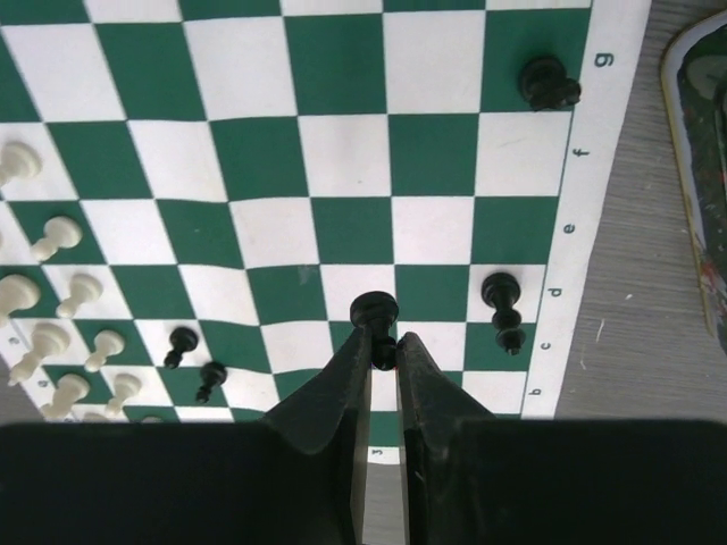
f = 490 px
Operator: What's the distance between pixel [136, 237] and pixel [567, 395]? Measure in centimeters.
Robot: That's roughly 25.3 centimeters.
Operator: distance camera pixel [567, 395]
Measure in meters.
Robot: I'd estimate 0.285 meters.
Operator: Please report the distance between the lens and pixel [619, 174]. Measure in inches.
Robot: Somewhere near 8.1 inches.
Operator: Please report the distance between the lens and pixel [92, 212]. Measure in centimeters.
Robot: 24.1 centimeters or so.
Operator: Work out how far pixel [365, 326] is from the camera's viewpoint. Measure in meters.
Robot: That's 0.147 meters.
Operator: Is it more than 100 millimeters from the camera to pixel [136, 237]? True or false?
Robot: true
